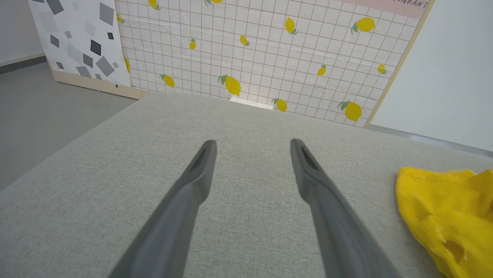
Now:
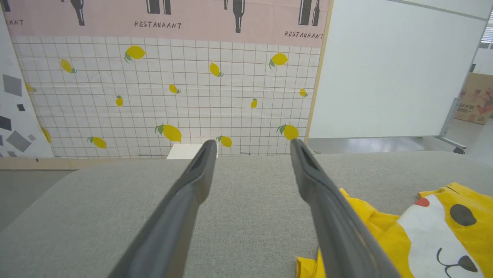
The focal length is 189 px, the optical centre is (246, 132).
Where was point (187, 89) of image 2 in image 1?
[257, 43]
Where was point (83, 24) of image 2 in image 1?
out of view
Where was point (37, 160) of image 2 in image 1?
[116, 85]
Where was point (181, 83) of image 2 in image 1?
[253, 35]
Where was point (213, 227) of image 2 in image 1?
[278, 163]
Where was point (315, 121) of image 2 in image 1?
[383, 106]
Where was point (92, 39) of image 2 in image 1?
out of view
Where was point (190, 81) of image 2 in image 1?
[261, 34]
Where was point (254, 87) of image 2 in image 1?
[327, 52]
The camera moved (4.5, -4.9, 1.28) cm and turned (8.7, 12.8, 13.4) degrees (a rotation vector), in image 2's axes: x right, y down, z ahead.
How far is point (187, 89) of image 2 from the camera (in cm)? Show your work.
Same point in image 1: (257, 43)
Lens distortion: small
Corrected for the turn = (257, 43) rotated by (-8.7, -12.8, -13.4) degrees = (198, 79)
Disparity in x = 198 − 187 = 11 px
Pixels from centre = 198 − 246 = -48 px
Depth = (focal length × move right − pixels from centre × move ahead) / disparity = (189 × 4.5 − (-48) × 1.28) / 11 = (850.5 − (-61.44)) / 11 = 911.94 / 11 = 82.9 cm
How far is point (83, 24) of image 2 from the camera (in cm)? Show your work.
Same point in image 1: out of view, so can't triangulate
Depth by eye ≈ 66.9 cm
